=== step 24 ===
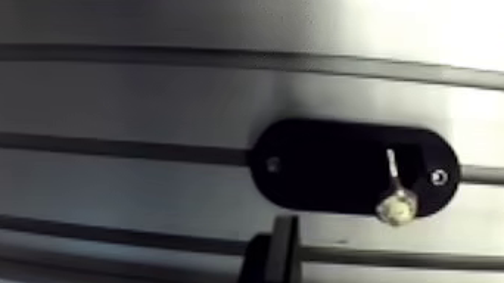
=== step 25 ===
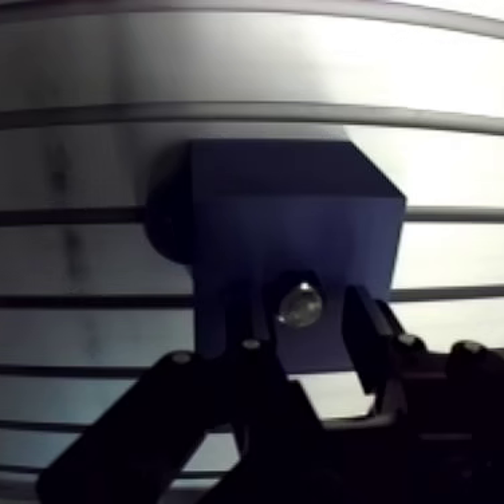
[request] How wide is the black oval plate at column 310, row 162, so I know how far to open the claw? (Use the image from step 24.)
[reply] 45 millimeters
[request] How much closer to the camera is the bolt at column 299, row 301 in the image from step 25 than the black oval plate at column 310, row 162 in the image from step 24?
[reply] 97 millimeters
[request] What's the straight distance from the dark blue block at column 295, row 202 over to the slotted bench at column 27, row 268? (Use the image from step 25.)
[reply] 153 millimeters
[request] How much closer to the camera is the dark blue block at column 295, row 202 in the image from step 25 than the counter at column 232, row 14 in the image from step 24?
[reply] 97 millimeters
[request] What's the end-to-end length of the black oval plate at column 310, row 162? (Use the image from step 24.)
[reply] 106 millimeters
